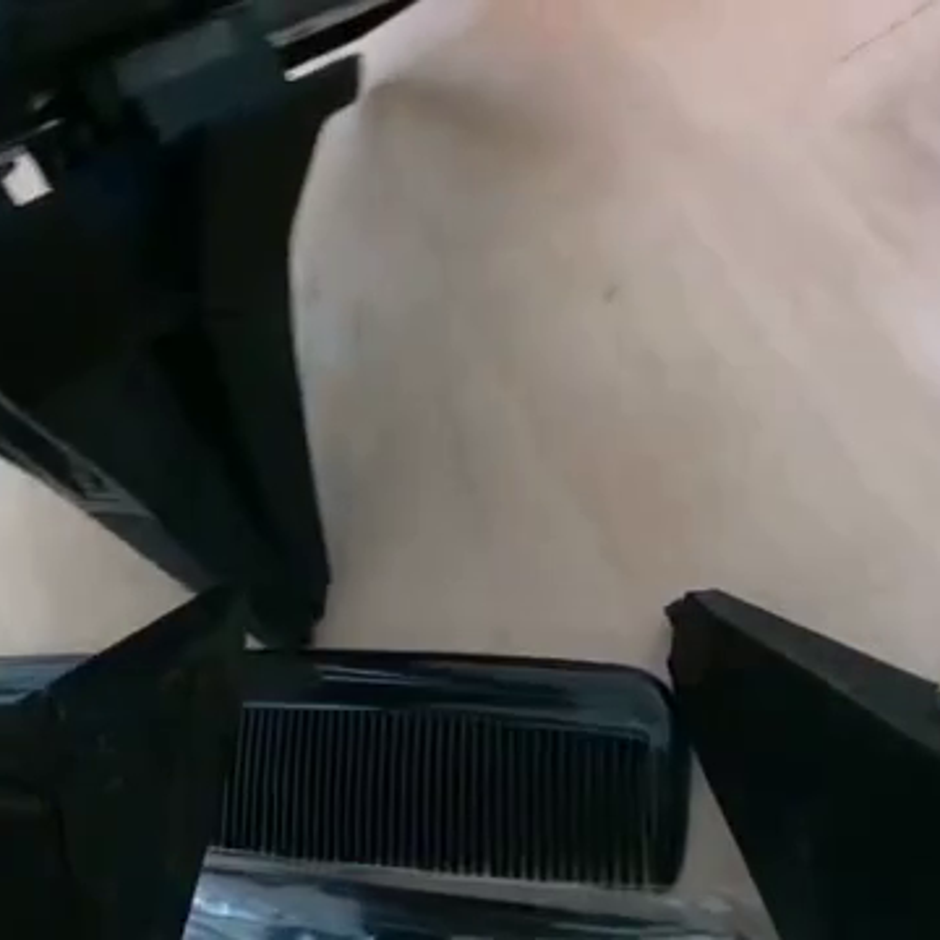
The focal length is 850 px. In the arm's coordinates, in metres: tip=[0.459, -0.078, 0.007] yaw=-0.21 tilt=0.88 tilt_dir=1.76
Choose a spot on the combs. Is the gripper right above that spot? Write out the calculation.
Combs: at (447, 787)
Spot straight below the gripper: (464, 624)
Offset right in the image ≈ -0.003 m
Offset up in the image ≈ -0.021 m
Image right, in the arm's axes = (cos(yaw), sin(yaw)) = (cos(-0.21), sin(-0.21)) = (0.978, -0.208)
Image up, in the arm's axes = (-sin(yaw), cos(yaw)) = (0.208, 0.978)
Move = offset right × image right + offset up × image up = -0.003 × (0.978, -0.208) + (-0.021) × (0.208, 0.978) = (-0.007, -0.020) m
Target = tip + move = (0.459, -0.078) + (-0.007, -0.020) = (0.452, -0.098) m
Length of the move = √((-0.007)² + (-0.020)²) = 0.021 m
Lined up (within 0.02 m)? 0.021 ≥ 0.02, so no
